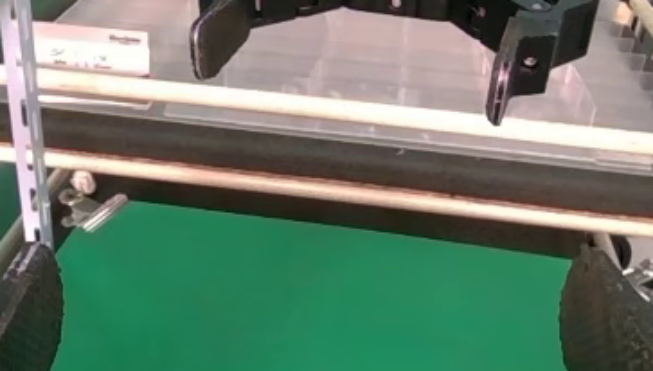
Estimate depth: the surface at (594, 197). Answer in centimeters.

99.7 cm.

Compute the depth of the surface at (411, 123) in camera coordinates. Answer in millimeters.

964 mm.

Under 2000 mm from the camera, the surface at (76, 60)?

Yep.

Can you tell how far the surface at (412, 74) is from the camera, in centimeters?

118.8 cm.

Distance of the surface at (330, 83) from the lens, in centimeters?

113.0 cm.

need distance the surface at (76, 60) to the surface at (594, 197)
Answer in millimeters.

714 mm.

